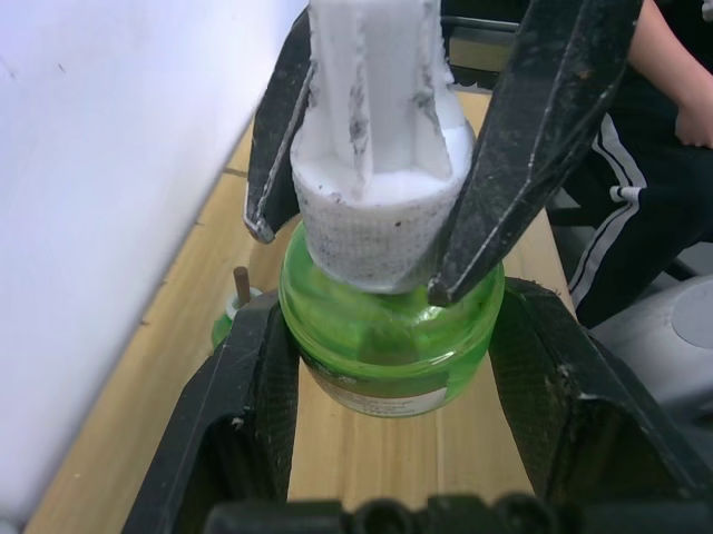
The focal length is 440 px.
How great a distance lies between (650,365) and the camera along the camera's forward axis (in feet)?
1.081

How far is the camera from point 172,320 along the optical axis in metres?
0.324

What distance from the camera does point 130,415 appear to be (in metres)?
0.274

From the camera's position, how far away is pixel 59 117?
10.78 inches

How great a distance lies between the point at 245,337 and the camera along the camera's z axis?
0.072 meters

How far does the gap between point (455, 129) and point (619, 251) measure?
88.7cm

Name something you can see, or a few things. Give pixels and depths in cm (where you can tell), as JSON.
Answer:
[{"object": "green liquid bottle", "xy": [384, 361], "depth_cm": 6.8}, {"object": "brown wick", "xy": [242, 284]}]

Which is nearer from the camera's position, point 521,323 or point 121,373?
point 521,323

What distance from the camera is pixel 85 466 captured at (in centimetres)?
25.2

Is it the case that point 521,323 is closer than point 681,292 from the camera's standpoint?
Yes

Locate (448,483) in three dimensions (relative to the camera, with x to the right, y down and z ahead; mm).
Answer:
(54, 129, 257)

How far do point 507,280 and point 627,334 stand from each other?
1.113 ft

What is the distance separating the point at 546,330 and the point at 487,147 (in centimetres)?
3.0

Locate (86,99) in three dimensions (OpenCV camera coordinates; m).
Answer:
(-0.184, -0.113, 0.295)

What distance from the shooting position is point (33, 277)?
0.273 m

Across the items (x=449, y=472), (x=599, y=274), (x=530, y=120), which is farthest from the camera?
(x=599, y=274)

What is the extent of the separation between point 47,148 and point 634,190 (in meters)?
0.851

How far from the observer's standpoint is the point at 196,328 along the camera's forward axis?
1.054ft
